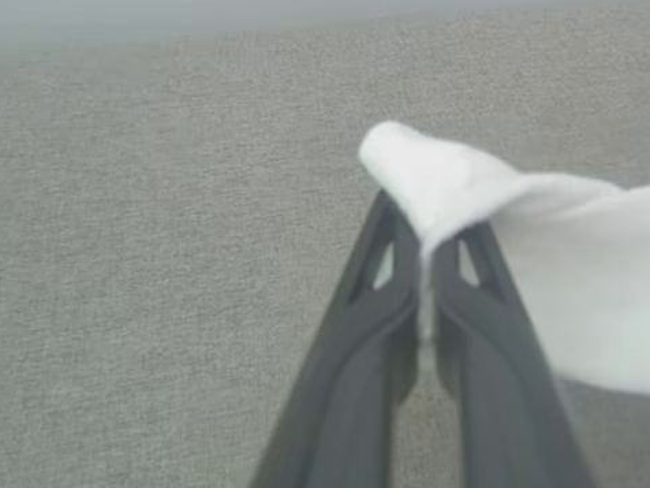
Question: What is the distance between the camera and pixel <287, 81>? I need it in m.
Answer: 0.363

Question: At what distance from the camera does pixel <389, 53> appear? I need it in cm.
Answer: 37.2

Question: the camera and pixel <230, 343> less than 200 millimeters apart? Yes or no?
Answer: no

